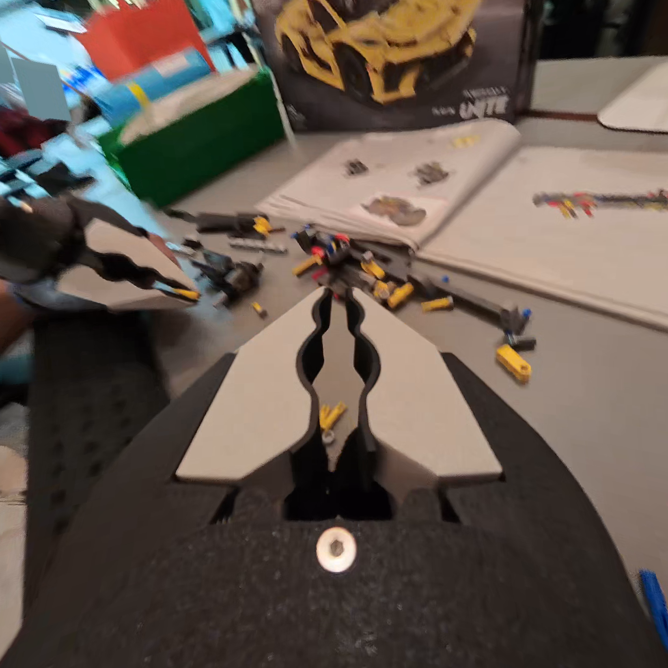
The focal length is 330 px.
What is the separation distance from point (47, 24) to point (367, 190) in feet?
13.089

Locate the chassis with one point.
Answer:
(358,263)

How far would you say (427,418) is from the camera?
0.247 feet

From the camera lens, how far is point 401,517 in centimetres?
5.7

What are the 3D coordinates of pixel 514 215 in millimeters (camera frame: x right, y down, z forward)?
(158, -103, 276)

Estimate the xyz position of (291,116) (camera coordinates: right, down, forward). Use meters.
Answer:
(-0.072, -0.385, 0.567)

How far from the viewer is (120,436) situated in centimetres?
23.0

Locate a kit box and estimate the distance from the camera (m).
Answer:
[395,31], 0.380 m

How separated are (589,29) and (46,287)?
2.376m

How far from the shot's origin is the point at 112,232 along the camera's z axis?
260 millimetres

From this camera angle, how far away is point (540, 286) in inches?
8.78

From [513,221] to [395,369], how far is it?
251mm

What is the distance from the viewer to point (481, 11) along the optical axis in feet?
1.059

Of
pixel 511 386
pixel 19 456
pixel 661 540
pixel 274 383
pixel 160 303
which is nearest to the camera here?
pixel 274 383

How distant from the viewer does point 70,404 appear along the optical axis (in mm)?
266

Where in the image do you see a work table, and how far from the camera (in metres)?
(585, 419), 0.168 metres

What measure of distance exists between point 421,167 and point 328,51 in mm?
252

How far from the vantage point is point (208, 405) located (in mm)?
80

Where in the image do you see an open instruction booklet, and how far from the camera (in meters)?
(395,183), 0.362 meters

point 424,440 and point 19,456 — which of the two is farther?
point 19,456

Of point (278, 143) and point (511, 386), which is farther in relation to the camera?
point (278, 143)
